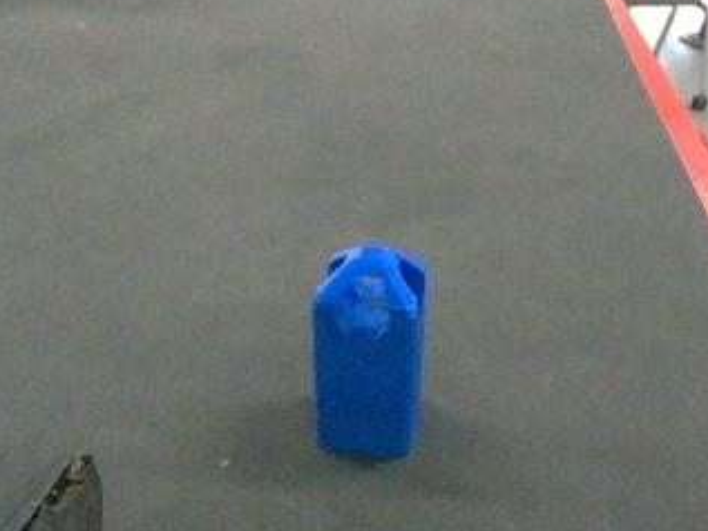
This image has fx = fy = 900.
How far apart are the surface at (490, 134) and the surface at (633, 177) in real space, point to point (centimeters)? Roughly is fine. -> 14 cm
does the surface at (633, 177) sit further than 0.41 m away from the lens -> yep
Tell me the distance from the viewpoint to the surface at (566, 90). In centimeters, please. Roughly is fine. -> 90 cm
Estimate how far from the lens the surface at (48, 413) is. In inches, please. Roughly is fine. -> 17 in
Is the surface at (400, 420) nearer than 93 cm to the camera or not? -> yep
